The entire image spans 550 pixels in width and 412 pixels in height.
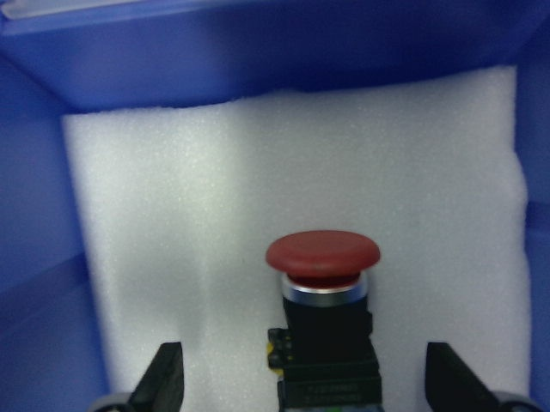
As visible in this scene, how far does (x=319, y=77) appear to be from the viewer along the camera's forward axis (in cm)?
14.6

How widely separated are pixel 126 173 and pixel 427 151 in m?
0.115

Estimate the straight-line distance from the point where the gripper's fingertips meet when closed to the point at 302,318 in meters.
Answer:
0.037

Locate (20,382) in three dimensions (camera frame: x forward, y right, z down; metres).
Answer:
(0.117, -0.076, 0.052)

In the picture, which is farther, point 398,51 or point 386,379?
point 386,379

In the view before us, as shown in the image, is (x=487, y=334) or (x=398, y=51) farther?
(x=487, y=334)

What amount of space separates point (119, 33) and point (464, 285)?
152mm

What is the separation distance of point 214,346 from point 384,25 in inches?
5.26

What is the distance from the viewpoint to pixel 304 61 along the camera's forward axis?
0.138 m

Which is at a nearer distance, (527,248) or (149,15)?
(149,15)

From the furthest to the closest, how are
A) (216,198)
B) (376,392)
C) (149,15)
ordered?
1. (216,198)
2. (376,392)
3. (149,15)

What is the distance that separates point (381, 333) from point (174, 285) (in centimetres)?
8.6

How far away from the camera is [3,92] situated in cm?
12.0

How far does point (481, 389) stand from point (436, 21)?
111 mm

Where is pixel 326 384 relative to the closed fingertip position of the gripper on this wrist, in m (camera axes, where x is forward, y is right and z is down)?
(-0.029, 0.004, 0.001)

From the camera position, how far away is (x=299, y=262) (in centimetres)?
12.4

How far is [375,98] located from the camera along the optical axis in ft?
0.497

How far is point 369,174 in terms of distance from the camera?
0.504 feet

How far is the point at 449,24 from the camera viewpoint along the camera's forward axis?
0.417 feet

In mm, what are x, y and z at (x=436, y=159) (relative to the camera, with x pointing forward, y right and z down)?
(153, 61, -19)

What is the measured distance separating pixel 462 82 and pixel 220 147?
0.312ft

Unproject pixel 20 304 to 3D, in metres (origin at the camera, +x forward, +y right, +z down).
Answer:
(0.121, -0.078, 0.029)

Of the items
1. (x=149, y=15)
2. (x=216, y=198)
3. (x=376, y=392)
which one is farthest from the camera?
(x=216, y=198)

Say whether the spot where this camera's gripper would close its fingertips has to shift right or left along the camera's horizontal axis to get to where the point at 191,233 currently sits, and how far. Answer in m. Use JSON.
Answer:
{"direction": "left", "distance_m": 0.046}

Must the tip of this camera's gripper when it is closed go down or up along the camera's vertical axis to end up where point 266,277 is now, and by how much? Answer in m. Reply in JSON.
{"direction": "up", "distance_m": 0.030}

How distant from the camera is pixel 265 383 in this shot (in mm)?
164

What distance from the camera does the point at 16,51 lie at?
119mm
